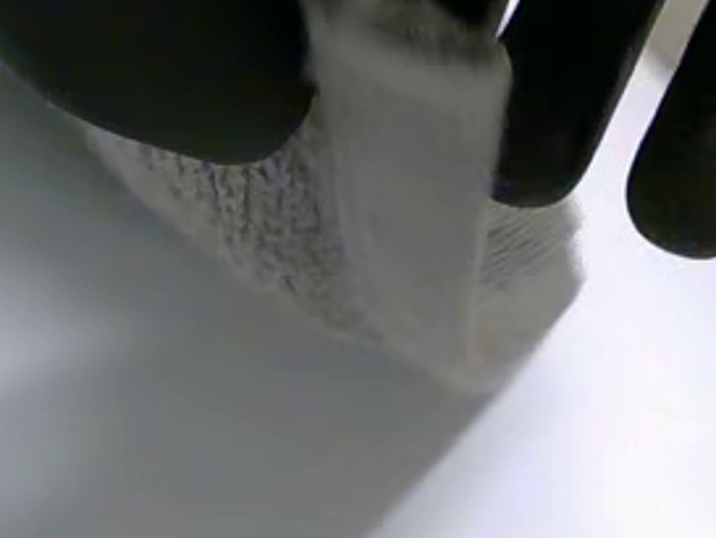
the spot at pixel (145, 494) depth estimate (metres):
0.218
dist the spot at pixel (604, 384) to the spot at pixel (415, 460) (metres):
0.108
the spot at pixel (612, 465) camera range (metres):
0.327
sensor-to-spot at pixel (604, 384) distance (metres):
0.356
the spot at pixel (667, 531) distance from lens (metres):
0.320
